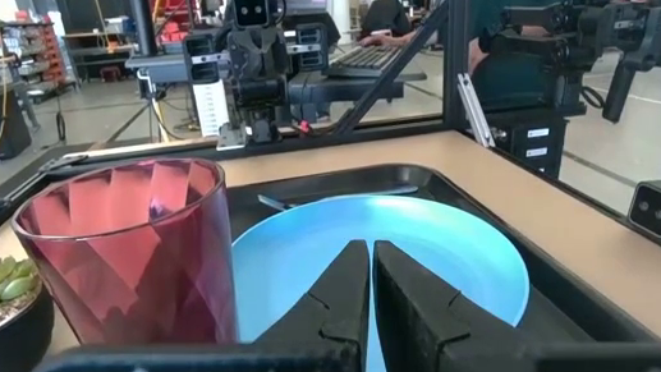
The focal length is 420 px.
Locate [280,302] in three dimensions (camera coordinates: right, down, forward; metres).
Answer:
(-0.042, 0.099, 0.354)

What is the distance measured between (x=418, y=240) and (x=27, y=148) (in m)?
5.384

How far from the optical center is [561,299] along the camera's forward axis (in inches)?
12.91

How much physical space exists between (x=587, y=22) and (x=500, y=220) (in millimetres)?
538

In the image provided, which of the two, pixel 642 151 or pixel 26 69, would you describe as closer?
pixel 642 151

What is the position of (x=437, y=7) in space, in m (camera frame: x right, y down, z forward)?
(0.210, -0.350, 0.806)

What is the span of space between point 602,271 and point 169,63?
1.244 meters

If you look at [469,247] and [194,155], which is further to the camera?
[194,155]

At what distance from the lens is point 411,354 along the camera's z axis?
0.228 ft

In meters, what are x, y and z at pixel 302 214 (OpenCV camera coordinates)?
(-0.030, 0.031, 0.452)

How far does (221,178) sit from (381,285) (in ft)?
0.444

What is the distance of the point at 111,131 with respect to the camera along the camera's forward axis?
438.5 cm

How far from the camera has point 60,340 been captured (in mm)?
347

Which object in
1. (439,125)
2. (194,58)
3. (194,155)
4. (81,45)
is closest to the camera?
(194,58)

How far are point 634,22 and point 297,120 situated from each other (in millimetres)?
652

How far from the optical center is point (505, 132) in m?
0.912

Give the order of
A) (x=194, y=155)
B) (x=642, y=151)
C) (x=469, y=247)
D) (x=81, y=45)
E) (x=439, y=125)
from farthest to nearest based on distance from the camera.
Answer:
(x=81, y=45) → (x=642, y=151) → (x=439, y=125) → (x=194, y=155) → (x=469, y=247)

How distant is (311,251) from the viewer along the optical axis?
0.422 m

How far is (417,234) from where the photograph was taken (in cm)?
42.6

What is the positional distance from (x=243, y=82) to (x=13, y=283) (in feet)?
1.557

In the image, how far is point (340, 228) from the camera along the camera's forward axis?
451 mm

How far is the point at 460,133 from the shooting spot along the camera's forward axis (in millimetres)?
877

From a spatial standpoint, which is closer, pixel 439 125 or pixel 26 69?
pixel 439 125
